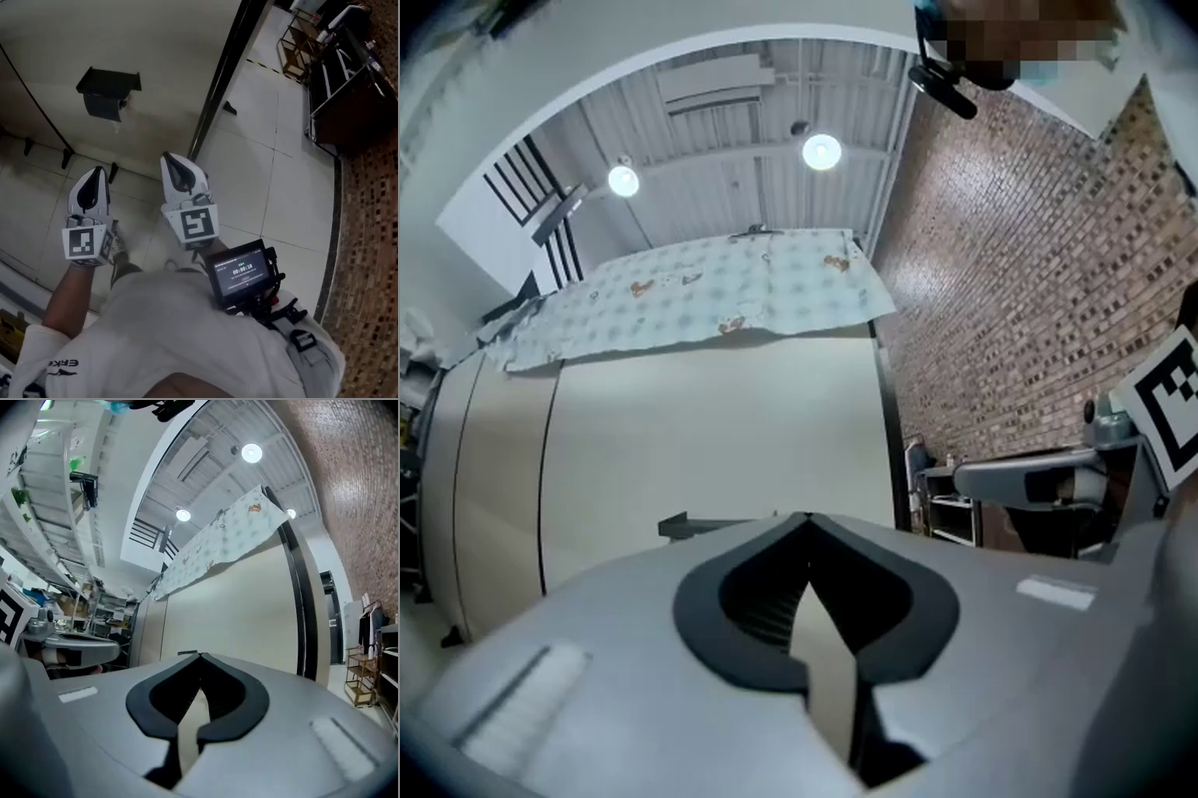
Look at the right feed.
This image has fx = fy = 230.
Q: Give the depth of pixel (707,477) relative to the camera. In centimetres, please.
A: approximately 43 centimetres
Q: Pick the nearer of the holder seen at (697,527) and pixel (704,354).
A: the holder seen at (697,527)
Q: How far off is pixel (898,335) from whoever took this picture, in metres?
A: approximately 3.57 metres
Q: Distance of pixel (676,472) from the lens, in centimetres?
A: approximately 43 centimetres
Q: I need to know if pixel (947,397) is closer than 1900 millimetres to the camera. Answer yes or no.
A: no
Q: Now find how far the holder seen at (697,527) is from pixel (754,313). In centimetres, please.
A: approximately 43 centimetres
